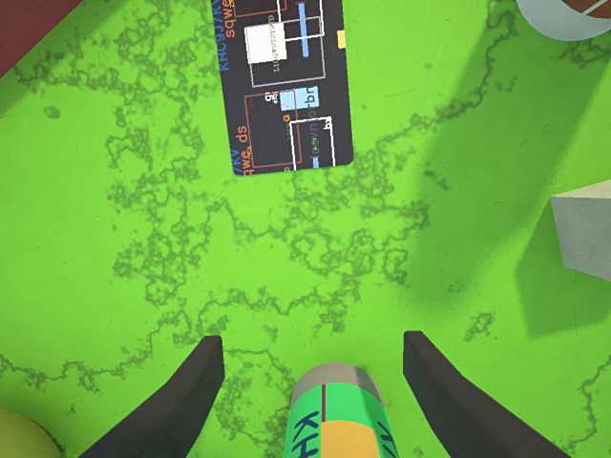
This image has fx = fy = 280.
The z-distance from the camera to the card at (284, 84) is 12.1 cm.
The depth of the surface at (200, 244) is 13.4 cm.
A straight line from the surface at (443, 44) to the card at (284, 84) would be 6.7 cm long.
In this image, the depth of the surface at (419, 3) is roughly 11.4 cm.
